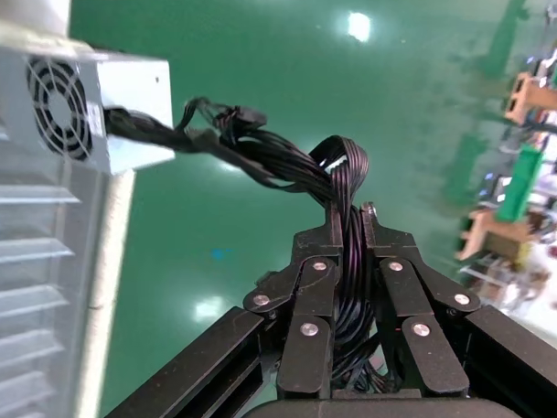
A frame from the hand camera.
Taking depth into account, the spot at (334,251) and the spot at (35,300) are 53 centimeters apart.
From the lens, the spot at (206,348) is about 9 centimeters away.
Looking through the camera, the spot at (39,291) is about 54 centimeters away.
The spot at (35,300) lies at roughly 53 centimeters from the camera.
